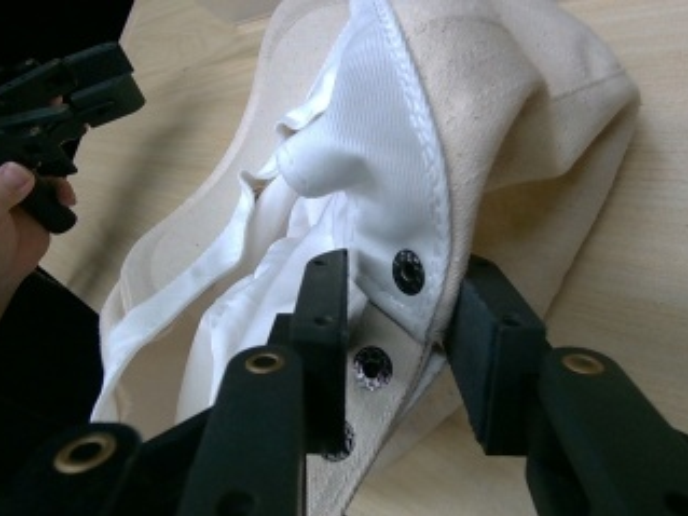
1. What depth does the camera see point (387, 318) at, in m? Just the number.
0.096
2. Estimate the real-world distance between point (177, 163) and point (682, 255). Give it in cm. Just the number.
32.9
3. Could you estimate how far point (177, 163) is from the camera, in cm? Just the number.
36.1
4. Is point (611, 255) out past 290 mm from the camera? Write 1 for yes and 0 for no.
0
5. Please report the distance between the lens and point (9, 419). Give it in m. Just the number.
0.459
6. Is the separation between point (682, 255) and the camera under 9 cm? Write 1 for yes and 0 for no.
0
